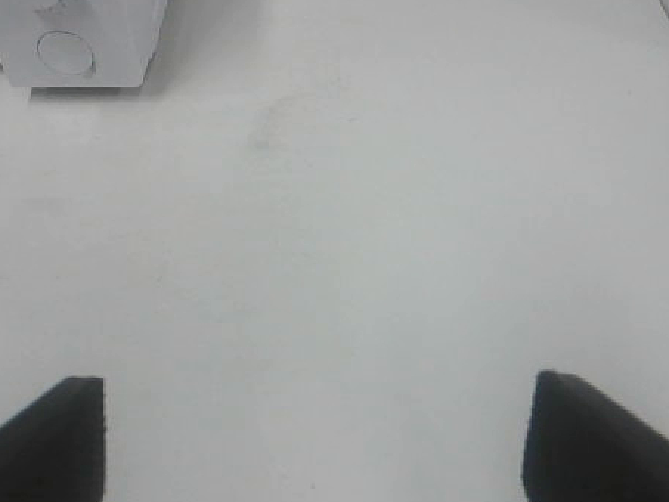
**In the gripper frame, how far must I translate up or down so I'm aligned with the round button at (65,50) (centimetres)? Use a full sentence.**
In the gripper's own frame, the round button at (65,50)'s up/down displacement from the approach line is 1.4 cm up.

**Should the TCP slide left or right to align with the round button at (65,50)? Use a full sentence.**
The side of the gripper that the round button at (65,50) is on is the left.

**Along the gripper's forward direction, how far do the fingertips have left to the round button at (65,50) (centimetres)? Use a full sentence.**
Projected onto the approach axis, the distance from the fingertips to the round button at (65,50) comes to 37.7 cm.

